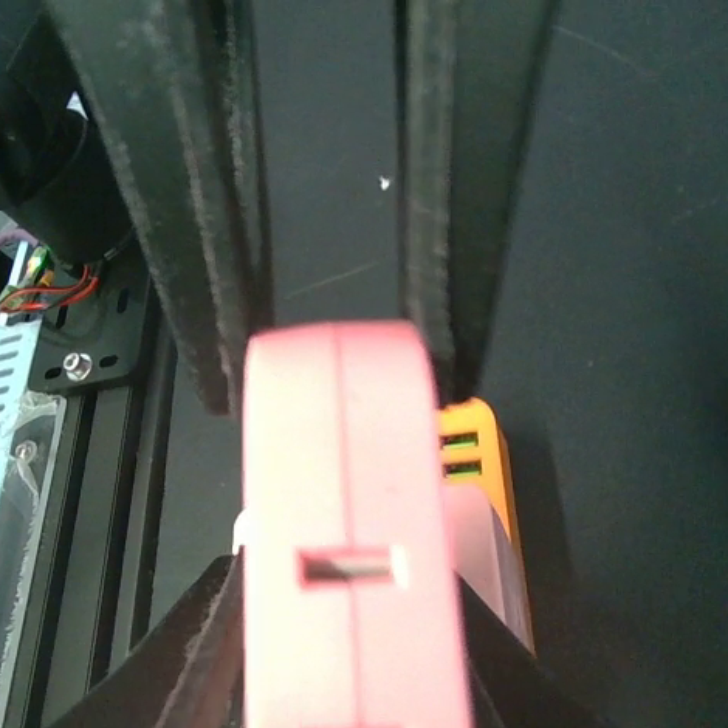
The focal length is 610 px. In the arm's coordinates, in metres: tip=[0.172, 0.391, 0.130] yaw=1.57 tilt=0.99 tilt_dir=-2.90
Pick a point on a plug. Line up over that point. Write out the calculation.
Plug: at (353, 528)
Spot straight below the gripper: (452, 645)
Error right in the image: about 0.018 m (measured parallel to the ground, though from here the point appears left of the landing spot)
Error up in the image: about -0.003 m
Image right, in the arm's axes = (cos(yaw), sin(yaw)) = (cos(1.57), sin(1.57)) = (0.001, 1.000)
Image up, in the arm's axes = (-sin(yaw), cos(yaw)) = (-1.000, 0.001)
Move = error right * image right + error up * image up = 0.018 * (0.001, 1.000) + (-0.003) * (-1.000, 0.001) = (0.003, 0.018) m
Goal = tip + move = (0.172, 0.391) + (0.003, 0.018) = (0.175, 0.409) m
Length of the move = sqrt(0.003^2 + 0.018^2) = 0.018 m
Already lined up (within 0.02 m)? 0.018 < 0.02, so yes
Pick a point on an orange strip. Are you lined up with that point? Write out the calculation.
Orange strip: at (484, 467)
Spot straight below the gripper: (452, 645)
Error right in the image: about 0.019 m
Error up in the image: about 0.048 m
Image right, in the arm's axes = (cos(yaw), sin(yaw)) = (cos(1.57), sin(1.57)) = (0.001, 1.000)
Image up, in the arm's axes = (-sin(yaw), cos(yaw)) = (-1.000, 0.001)
Move = error right * image right + error up * image up = 0.019 * (0.001, 1.000) + 0.048 * (-1.000, 0.001) = (-0.048, 0.019) m
Goal = tip + move = (0.172, 0.391) + (-0.048, 0.019) = (0.124, 0.410) m
Length of the move = sqrt((-0.048)^2 + 0.019^2) = 0.052 m
Lined up (within 0.02 m)? 0.052 >= 0.02, so no
